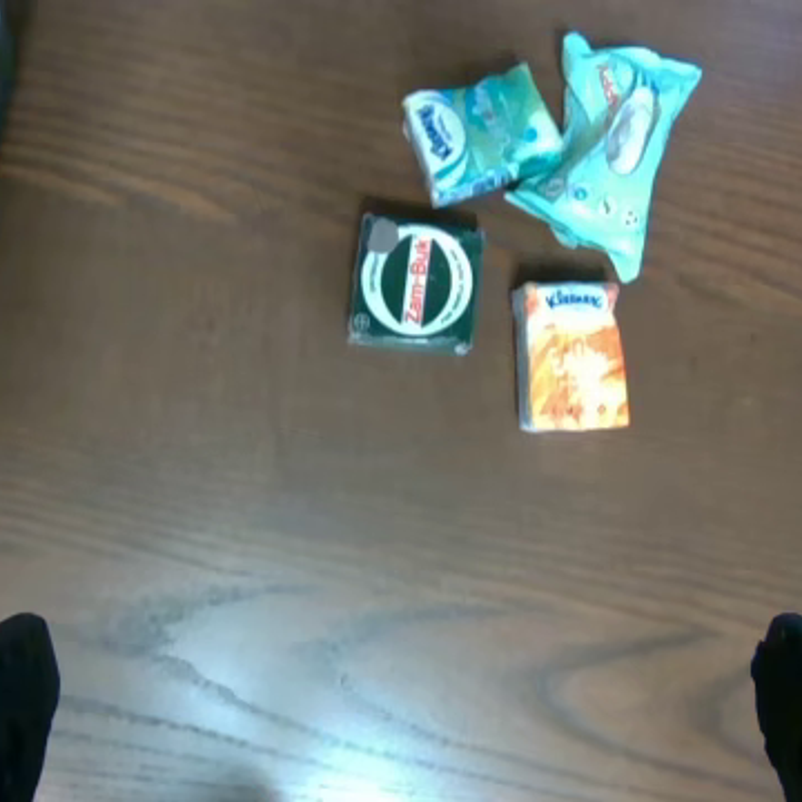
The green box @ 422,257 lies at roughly 36.2 cm from the camera.
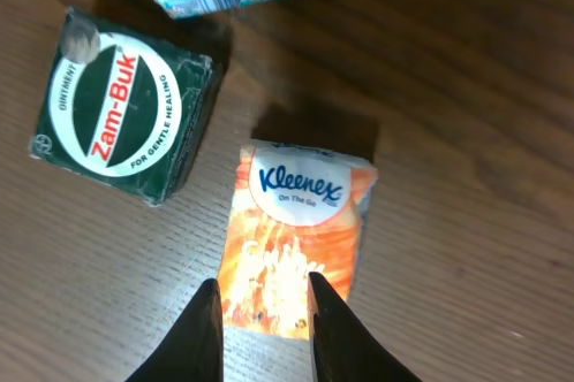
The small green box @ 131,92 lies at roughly 14.5 cm from the camera.
